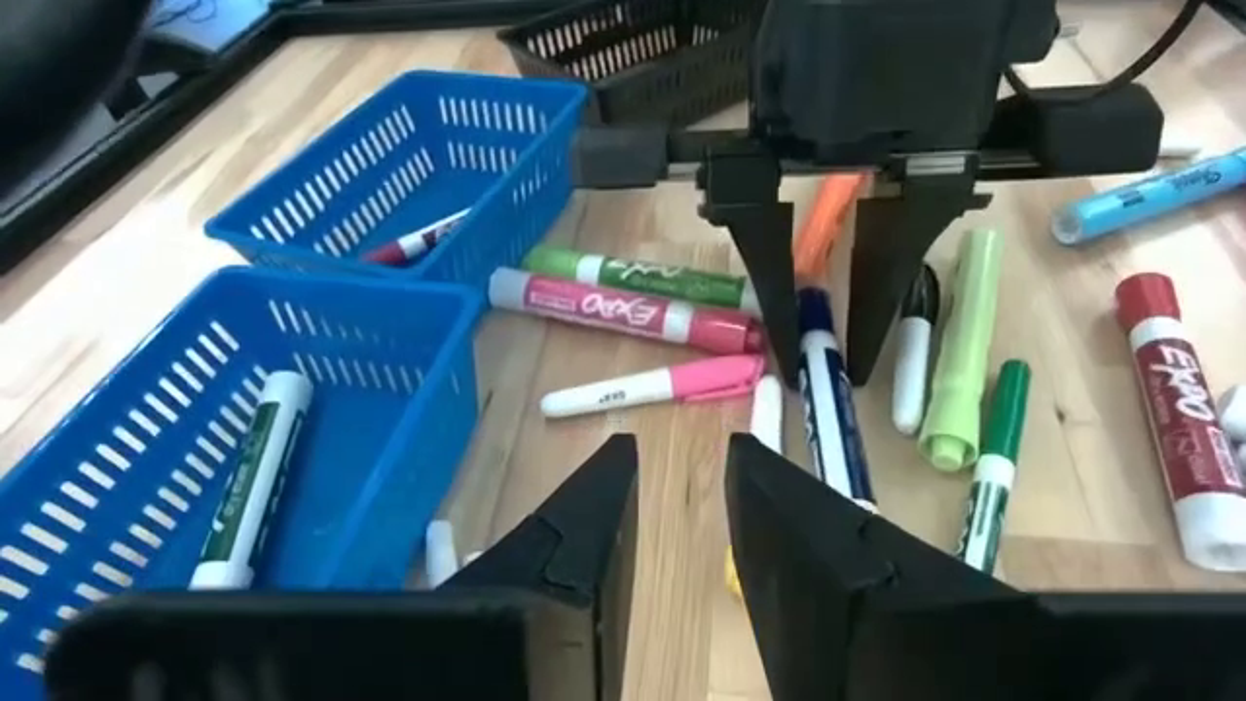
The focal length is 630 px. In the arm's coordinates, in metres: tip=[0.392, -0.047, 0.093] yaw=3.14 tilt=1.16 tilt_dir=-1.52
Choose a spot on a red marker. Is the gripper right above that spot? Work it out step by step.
Red marker: pixel (1192, 444)
Spot straight below the gripper: (710, 676)
Gap right in the picture: about 0.157 m
Gap up in the picture: about 0.055 m
Picture right, in the arm's axes = (cos(yaw), sin(yaw)) = (cos(3.14), sin(3.14)) = (-1.000, 0.002)
Picture up, in the arm's axes = (-sin(yaw), cos(yaw)) = (-0.002, -1.000)
Move = gap right * picture right + gap up * picture up = 0.157 * (-1.000, 0.002) + 0.055 * (-0.002, -1.000) = (-0.157, -0.055) m
Target = tip + move = (0.392, -0.047) + (-0.157, -0.055) = (0.235, -0.102) m
Distance to move = sqrt((-0.157)^2 + (-0.055)^2) = 0.166 m
Lined up (within 0.02 m)? 0.166 >= 0.02, so no
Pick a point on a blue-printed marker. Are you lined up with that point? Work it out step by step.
Blue-printed marker: pixel (1143, 201)
Spot straight below the gripper: (710, 676)
Gap right in the picture: about 0.210 m
Gap up in the picture: about 0.179 m
Picture right, in the arm's axes = (cos(yaw), sin(yaw)) = (cos(3.14), sin(3.14)) = (-1.000, 0.002)
Picture up, in the arm's axes = (-sin(yaw), cos(yaw)) = (-0.002, -1.000)
Move = gap right * picture right + gap up * picture up = 0.210 * (-1.000, 0.002) + 0.179 * (-0.002, -1.000) = (-0.210, -0.179) m
Target = tip + move = (0.392, -0.047) + (-0.210, -0.179) = (0.182, -0.226) m
Distance to move = sqrt((-0.210)^2 + (-0.179)^2) = 0.276 m
Lined up (within 0.02 m)? 0.276 >= 0.02, so no
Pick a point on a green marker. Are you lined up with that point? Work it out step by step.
Green marker: pixel (954, 415)
Spot straight below the gripper: (710, 676)
Gap right in the picture: about 0.090 m
Gap up in the picture: about 0.072 m
Picture right, in the arm's axes = (cos(yaw), sin(yaw)) = (cos(3.14), sin(3.14)) = (-1.000, 0.002)
Picture up, in the arm's axes = (-sin(yaw), cos(yaw)) = (-0.002, -1.000)
Move = gap right * picture right + gap up * picture up = 0.090 * (-1.000, 0.002) + 0.072 * (-0.002, -1.000) = (-0.090, -0.072) m
Target = tip + move = (0.392, -0.047) + (-0.090, -0.072) = (0.302, -0.119) m
Distance to move = sqrt((-0.090)^2 + (-0.072)^2) = 0.115 m
Lined up (within 0.02 m)? 0.115 >= 0.02, so no
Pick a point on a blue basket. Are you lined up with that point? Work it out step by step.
Blue basket: pixel (452, 145)
Spot straight below the gripper: (710, 676)
Gap right in the picture: about -0.118 m
Gap up in the picture: about 0.282 m
Picture right, in the arm's axes = (cos(yaw), sin(yaw)) = (cos(3.14), sin(3.14)) = (-1.000, 0.002)
Picture up, in the arm's axes = (-sin(yaw), cos(yaw)) = (-0.002, -1.000)
Move = gap right * picture right + gap up * picture up = -0.118 * (-1.000, 0.002) + 0.282 * (-0.002, -1.000) = (0.117, -0.282) m
Target = tip + move = (0.392, -0.047) + (0.117, -0.282) = (0.509, -0.329) m
Distance to move = sqrt(0.117^2 + (-0.282)^2) = 0.305 m
Lined up (within 0.02 m)? 0.305 >= 0.02, so no
